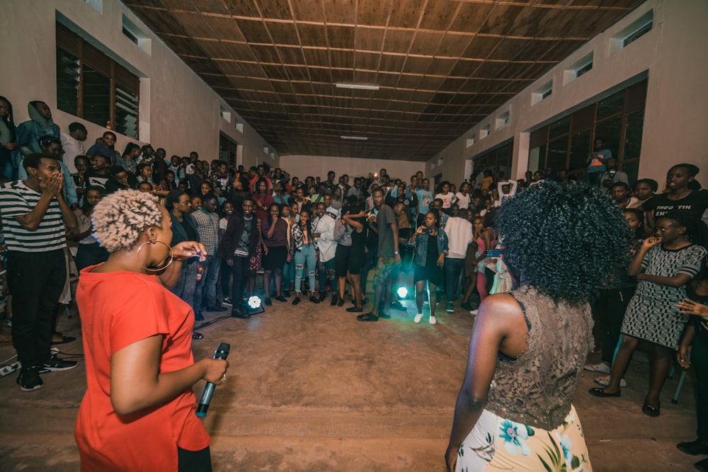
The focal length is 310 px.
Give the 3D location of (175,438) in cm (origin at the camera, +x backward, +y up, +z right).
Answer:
(-117, -78, -68)

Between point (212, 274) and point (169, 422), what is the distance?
4.53m

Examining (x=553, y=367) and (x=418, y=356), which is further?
(x=418, y=356)

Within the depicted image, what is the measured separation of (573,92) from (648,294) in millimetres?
6858

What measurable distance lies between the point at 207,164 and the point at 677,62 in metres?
10.3

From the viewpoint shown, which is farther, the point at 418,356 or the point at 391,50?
the point at 391,50

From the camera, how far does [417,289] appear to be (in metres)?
5.09

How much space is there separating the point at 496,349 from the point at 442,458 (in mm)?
2124

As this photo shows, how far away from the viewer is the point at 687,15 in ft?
16.6

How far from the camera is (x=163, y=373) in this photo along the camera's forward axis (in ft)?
3.47

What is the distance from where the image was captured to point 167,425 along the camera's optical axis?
45.1 inches

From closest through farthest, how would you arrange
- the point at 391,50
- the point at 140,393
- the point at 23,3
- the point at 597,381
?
the point at 140,393
the point at 597,381
the point at 23,3
the point at 391,50

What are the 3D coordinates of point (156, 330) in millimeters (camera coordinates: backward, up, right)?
(-1005, -312, -651)

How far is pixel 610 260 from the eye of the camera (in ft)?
3.88

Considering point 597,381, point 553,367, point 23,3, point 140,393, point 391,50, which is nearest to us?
point 140,393

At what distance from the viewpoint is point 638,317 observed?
3.03 metres

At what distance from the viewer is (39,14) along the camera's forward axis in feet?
15.5

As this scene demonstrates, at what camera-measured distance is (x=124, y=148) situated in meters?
6.76

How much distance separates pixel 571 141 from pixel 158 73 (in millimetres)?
11177

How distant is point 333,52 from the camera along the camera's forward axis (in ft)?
26.0

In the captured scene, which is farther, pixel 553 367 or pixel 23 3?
pixel 23 3

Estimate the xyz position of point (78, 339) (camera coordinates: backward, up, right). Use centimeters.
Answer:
(-395, -134, -356)

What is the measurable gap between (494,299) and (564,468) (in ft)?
2.17
